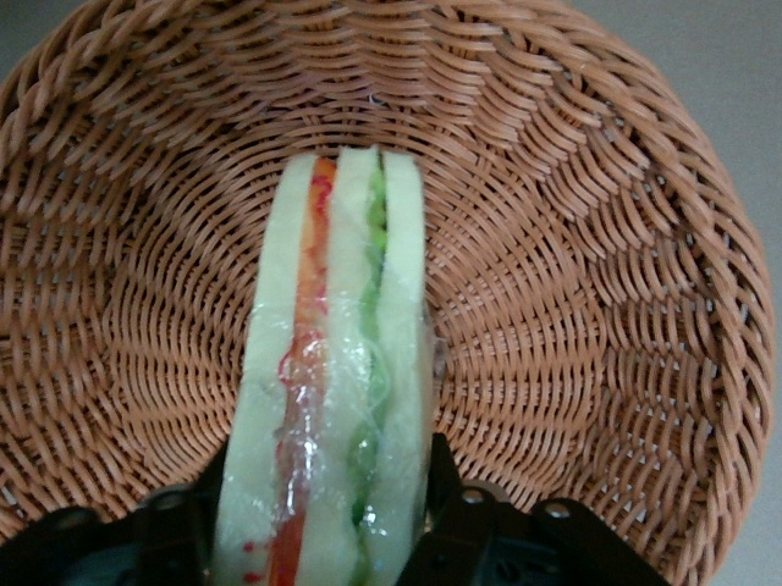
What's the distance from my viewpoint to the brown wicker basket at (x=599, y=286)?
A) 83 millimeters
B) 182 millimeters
B

